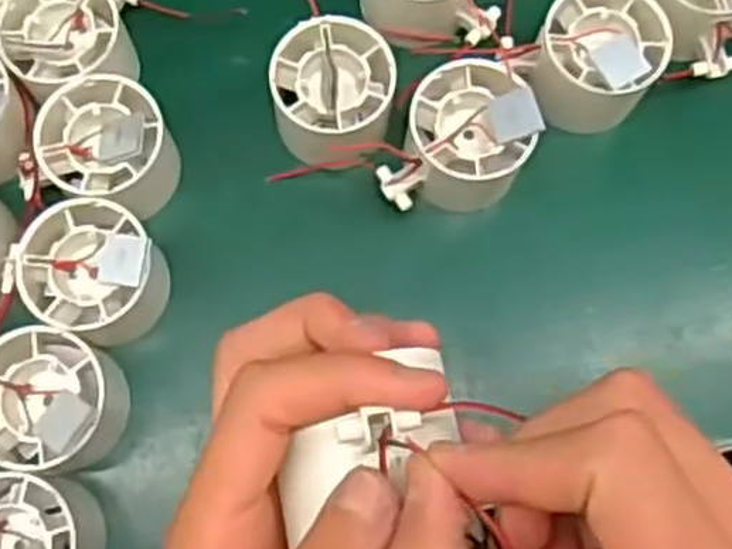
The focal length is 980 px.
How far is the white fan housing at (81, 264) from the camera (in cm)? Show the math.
Edges: (12, 270), (169, 270)
Physical size ≈ 6.8 cm
Apparent size = 169 − 12 = 157 px
Distance from the camera = focal length × physical size ÷ apparent size = 980 × 6.8 ÷ 157 = 42.4 cm
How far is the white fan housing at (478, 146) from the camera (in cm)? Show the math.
Edges: (473, 57), (473, 212)
Physical size ≈ 6.8 cm
Apparent size = 212 − 57 = 155 px
Distance from the camera = focal length × physical size ÷ apparent size = 980 × 6.8 ÷ 155 = 43.0 cm
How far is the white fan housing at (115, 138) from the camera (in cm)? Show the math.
Edges: (32, 148), (178, 148)
Physical size ≈ 6.5 cm
Apparent size = 178 − 32 = 146 px
Distance from the camera = focal length × physical size ÷ apparent size = 980 × 6.5 ÷ 146 = 43.6 cm
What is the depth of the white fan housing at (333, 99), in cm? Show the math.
Edges: (328, 15), (328, 162)
Physical size ≈ 6.7 cm
Apparent size = 162 − 15 = 147 px
Distance from the camera = focal length × physical size ÷ apparent size = 980 × 6.7 ÷ 147 = 44.7 cm
